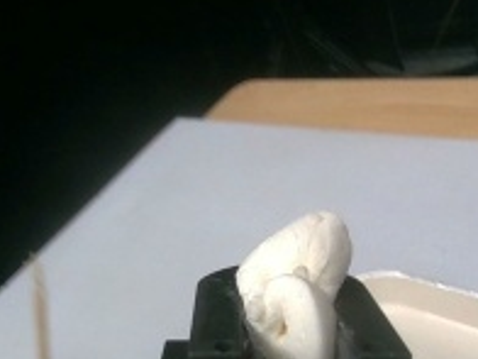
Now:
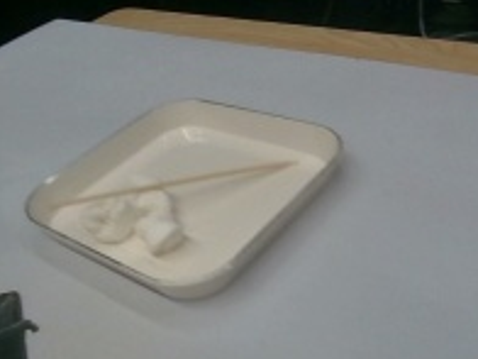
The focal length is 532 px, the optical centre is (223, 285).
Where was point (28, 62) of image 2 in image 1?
[157, 190]
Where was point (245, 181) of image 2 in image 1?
out of view
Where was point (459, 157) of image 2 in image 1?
out of view
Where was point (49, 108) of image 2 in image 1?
[195, 268]
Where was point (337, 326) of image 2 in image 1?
out of view
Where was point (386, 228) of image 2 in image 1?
out of view
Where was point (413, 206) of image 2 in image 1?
out of view
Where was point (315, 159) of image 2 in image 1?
out of view
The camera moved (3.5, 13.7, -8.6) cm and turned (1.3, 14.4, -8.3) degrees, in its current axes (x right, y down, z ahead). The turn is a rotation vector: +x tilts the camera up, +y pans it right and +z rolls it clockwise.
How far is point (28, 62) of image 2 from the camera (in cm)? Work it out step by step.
Match in image 1: (157, 190)
Lens distortion: small
Corrected for the turn = (157, 190) rotated by (-1.3, -14.4, 8.3) degrees = (30, 178)
Parallax in y = 178 - 62 = 116 px
Pixels from centre = 178 - 285 = -107 px
Depth = (focal length * move down - pixels from centre * move ahead) / parallax = (532 * 13.7 - (-107) * (-8.6)) / 116 = (7288.4 - 920.2) / 116 = 6368.2 / 116 = 54.9 cm
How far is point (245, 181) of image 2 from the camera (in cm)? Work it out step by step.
Match in image 1: out of view, so can't triangulate
Estimated depth ≈ 31.9 cm
